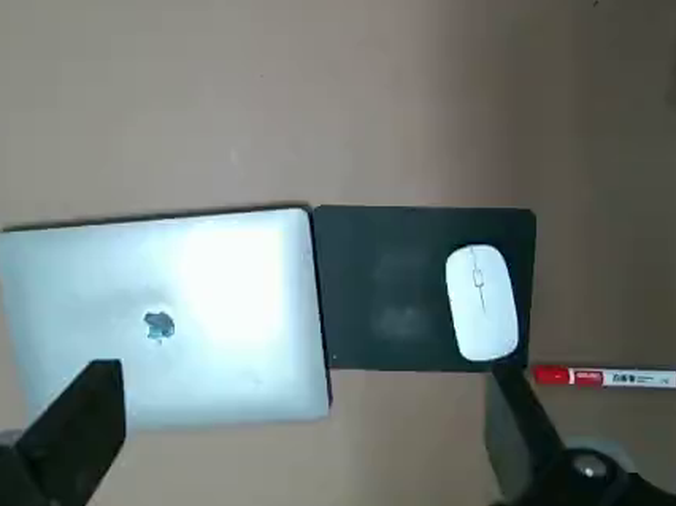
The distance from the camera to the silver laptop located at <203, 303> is 59.0 centimeters.
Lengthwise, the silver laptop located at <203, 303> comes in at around 30.5 centimeters.
